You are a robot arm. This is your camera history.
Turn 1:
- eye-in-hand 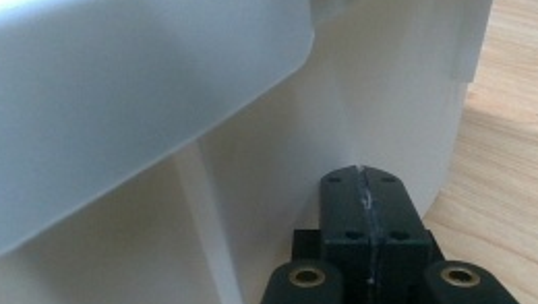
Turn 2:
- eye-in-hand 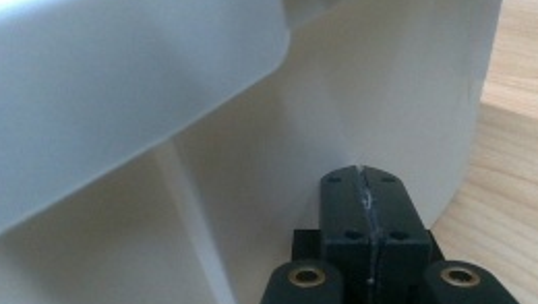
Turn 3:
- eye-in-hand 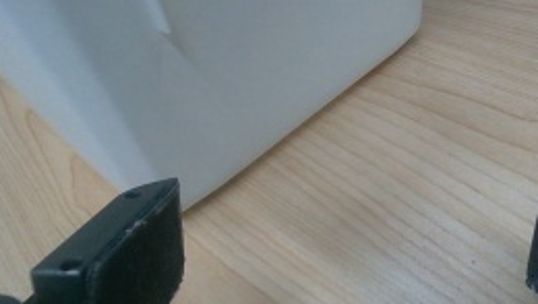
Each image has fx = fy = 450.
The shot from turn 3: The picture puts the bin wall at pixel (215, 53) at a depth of 14.0 cm.
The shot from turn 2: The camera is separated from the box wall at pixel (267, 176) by 8.3 cm.
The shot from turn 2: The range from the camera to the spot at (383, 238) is 7.4 cm.
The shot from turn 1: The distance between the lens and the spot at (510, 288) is 15.4 cm.
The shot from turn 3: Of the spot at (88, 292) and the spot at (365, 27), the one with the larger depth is the spot at (365, 27).
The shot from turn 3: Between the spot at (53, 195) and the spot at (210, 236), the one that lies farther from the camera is the spot at (53, 195).
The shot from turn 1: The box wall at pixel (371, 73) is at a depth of 9.5 cm.
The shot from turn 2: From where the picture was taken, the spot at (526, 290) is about 14.9 cm away.
